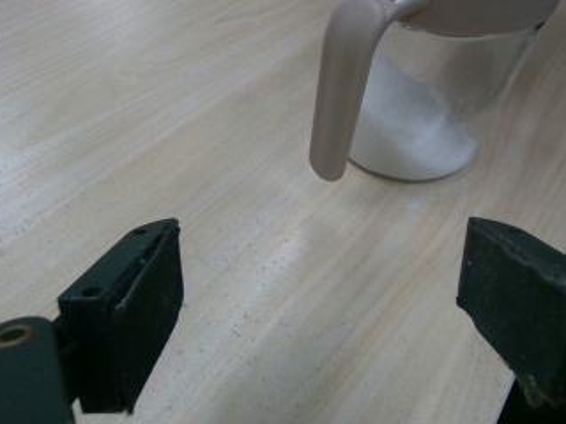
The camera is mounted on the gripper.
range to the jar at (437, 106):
6.4 in.
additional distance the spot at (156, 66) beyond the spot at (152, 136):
1.6 in.
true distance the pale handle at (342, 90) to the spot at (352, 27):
0.8 in.
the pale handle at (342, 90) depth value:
5.0 in.
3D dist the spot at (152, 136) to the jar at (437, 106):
5.6 in.
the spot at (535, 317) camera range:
2.7 in.
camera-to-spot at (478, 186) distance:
7.4 in.
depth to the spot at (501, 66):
5.8 in.
